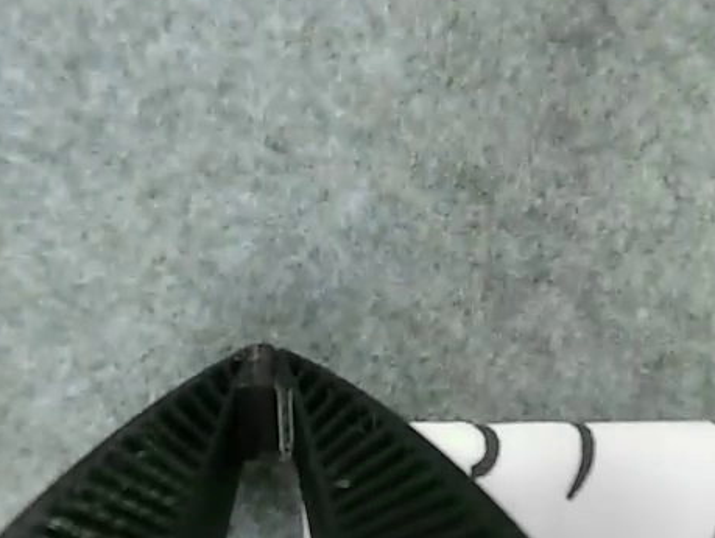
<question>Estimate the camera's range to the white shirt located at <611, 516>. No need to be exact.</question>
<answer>13 centimetres</answer>
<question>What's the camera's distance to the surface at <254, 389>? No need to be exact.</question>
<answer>11 centimetres</answer>
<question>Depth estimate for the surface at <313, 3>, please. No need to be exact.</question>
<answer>12 centimetres</answer>
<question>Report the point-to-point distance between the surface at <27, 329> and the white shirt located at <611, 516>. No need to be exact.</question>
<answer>10 centimetres</answer>
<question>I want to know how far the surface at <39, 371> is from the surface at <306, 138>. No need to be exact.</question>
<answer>6 centimetres</answer>
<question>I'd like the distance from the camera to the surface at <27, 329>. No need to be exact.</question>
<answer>11 centimetres</answer>
